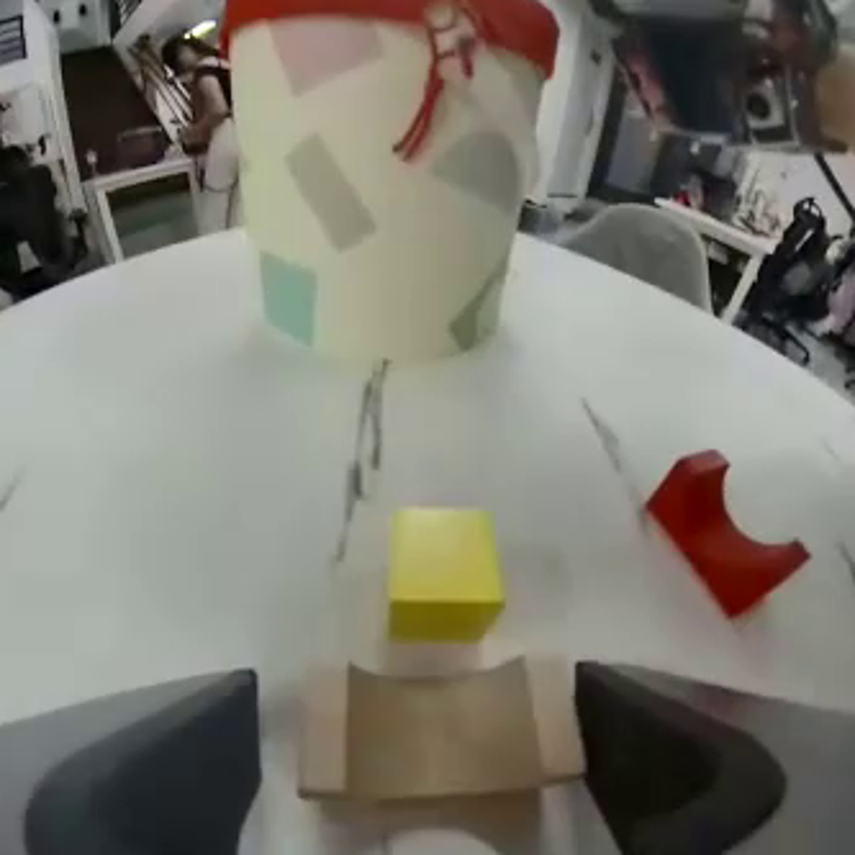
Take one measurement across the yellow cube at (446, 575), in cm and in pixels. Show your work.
Actual size ≈ 3.0 cm
Endpoints: (388, 575), (499, 575)
Size in the image = 499 - 388 = 111 px
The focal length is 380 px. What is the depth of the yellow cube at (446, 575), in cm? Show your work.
Depth = focal length * actual size / size in the image = 380 * 3.0 / 111 = 10.3 cm
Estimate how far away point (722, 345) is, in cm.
30.2
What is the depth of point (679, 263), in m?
0.674
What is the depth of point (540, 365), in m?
0.234
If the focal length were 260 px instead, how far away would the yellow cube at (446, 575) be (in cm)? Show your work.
Depth = focal length * actual size / size in the image = 260 * 3.0 / 111 = 7.0 cm
